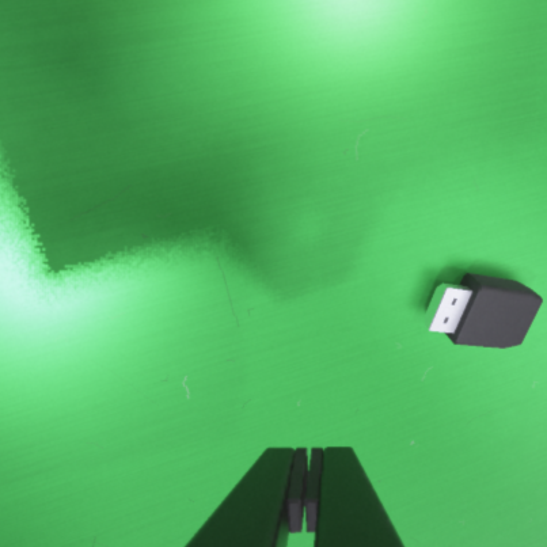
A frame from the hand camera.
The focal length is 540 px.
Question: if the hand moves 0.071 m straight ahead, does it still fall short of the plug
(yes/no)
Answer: no

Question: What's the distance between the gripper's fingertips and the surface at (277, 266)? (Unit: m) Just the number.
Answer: 0.047

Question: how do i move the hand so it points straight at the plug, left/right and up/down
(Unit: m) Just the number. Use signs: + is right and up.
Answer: [0.046, 0.014]

